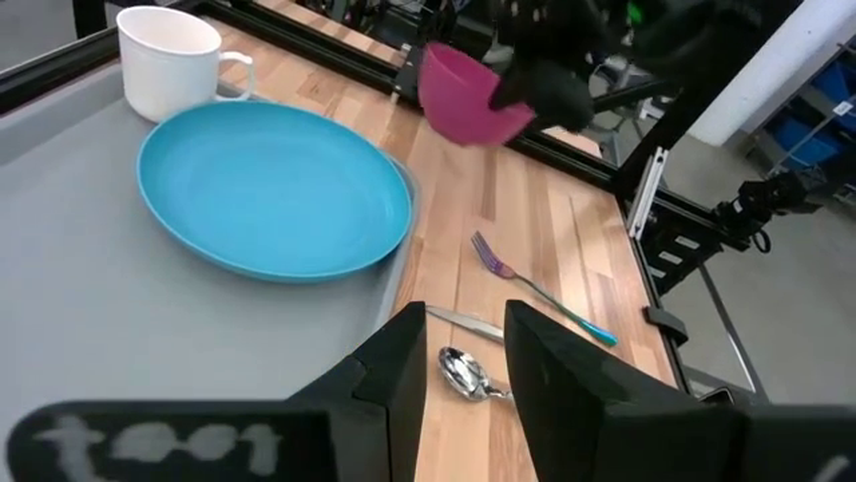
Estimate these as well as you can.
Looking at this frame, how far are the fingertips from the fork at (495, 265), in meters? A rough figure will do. 0.40 m
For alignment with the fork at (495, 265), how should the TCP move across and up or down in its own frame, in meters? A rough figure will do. 0.06 m to the right; 0.14 m down
